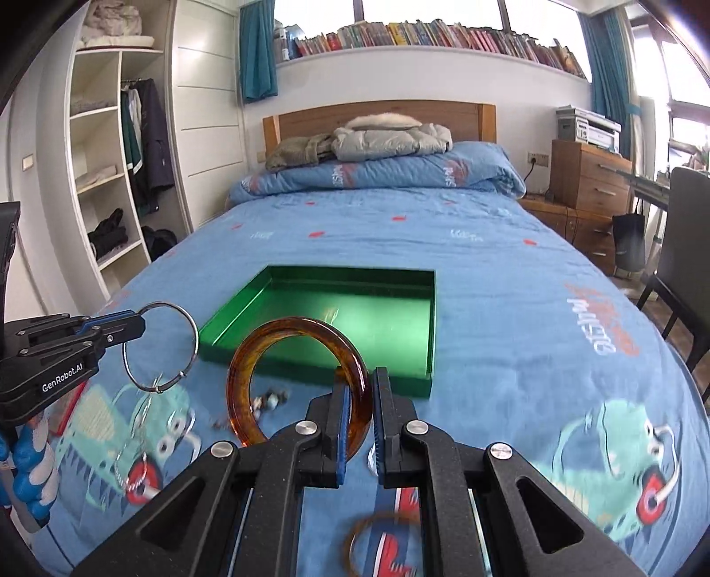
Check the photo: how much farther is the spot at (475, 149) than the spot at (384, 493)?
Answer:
39.8 inches.
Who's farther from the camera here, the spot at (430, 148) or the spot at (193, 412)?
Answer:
The spot at (430, 148).
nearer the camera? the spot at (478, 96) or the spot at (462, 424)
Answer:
The spot at (462, 424).
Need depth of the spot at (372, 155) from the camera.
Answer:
46.4 inches.
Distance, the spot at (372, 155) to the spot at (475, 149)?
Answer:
21.8 inches.
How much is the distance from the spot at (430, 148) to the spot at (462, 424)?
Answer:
51.1 inches.
